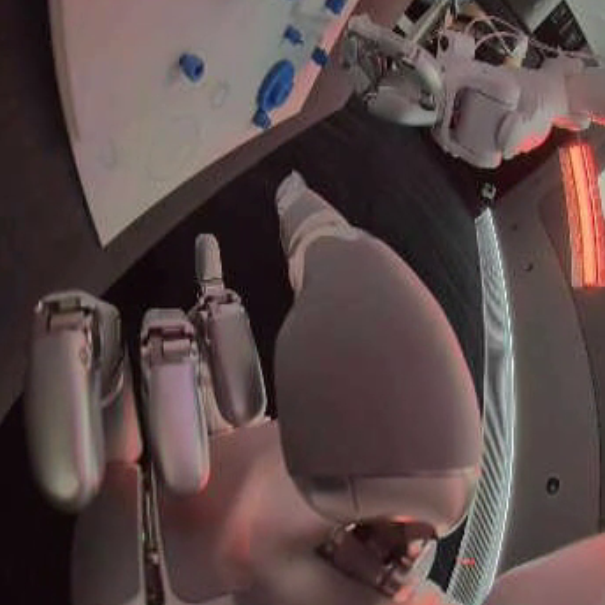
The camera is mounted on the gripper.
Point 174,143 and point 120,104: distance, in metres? approx 0.088 m
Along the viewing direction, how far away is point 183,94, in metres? Approximately 0.140 m.
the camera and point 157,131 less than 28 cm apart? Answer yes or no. yes
